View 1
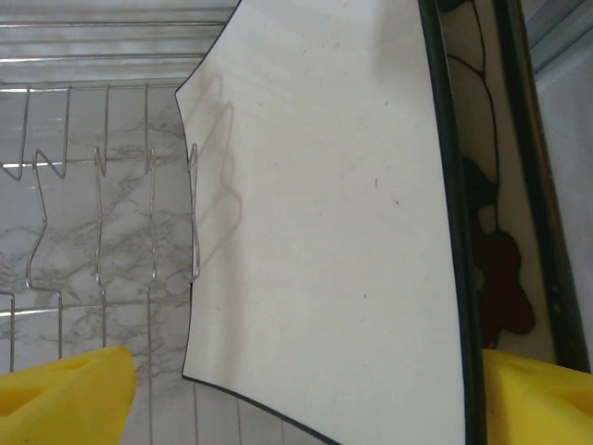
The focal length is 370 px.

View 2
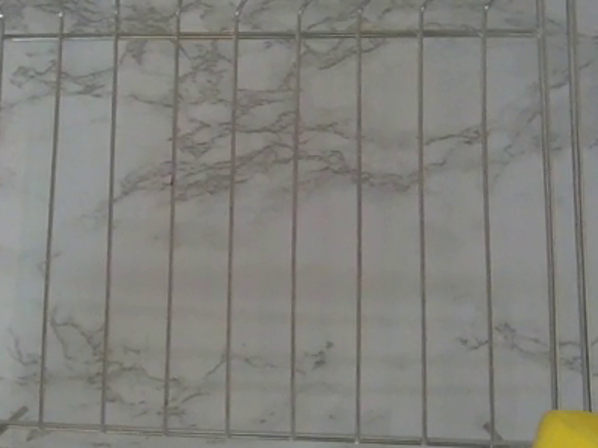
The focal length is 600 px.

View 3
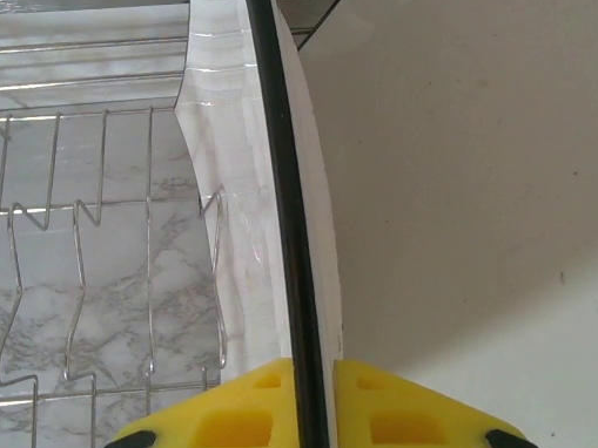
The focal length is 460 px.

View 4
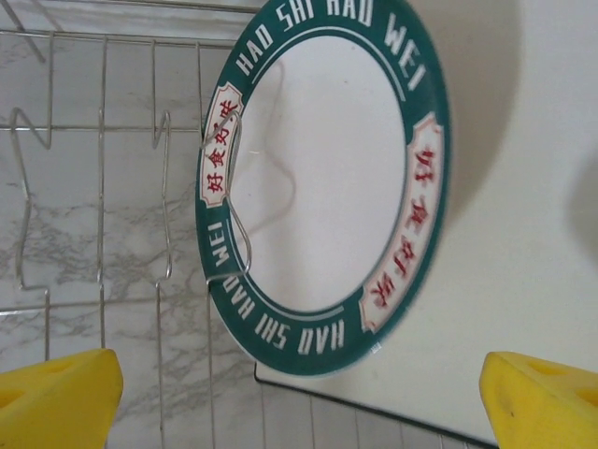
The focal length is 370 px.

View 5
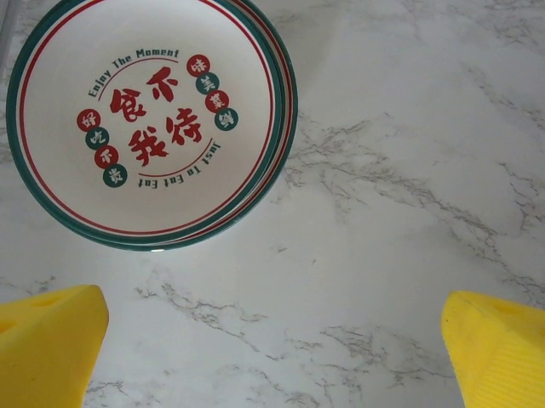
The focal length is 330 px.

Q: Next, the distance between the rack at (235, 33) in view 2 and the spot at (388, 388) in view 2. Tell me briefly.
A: Somewhere around 0.201 m.
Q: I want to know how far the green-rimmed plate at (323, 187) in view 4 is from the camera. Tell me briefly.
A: Around 0.170 m.
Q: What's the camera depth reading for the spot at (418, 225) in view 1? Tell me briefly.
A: Approximately 0.097 m.
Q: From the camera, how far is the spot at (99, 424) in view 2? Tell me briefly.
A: Close to 0.299 m.
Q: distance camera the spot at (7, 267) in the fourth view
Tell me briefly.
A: 0.231 m, roughly.
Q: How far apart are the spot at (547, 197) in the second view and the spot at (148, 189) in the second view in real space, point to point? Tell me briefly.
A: Best guess: 0.206 m.
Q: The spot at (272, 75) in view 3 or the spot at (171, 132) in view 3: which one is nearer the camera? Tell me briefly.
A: The spot at (272, 75) in view 3, I think.
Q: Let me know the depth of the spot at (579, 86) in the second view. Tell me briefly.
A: It's 0.322 m away.
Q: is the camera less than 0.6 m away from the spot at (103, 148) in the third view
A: Yes
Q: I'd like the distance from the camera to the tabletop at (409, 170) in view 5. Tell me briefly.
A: That's 0.251 m.
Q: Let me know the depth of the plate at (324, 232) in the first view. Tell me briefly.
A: Looks like 0.137 m.
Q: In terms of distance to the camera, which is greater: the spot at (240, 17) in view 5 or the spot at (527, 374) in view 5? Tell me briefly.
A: The farther one is the spot at (240, 17) in view 5.
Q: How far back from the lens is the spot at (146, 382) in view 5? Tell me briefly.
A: The depth is 0.239 m.
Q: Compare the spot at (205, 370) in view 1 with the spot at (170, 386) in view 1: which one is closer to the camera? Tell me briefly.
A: It's the spot at (205, 370) in view 1.
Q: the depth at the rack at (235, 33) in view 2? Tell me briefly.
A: Looks like 0.317 m.
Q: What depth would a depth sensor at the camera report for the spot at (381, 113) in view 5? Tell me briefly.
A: Close to 0.255 m.
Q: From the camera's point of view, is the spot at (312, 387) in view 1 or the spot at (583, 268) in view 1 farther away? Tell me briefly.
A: The spot at (583, 268) in view 1 sits farther back.
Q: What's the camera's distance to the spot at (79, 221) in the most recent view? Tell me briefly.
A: Somewhere near 0.218 m.
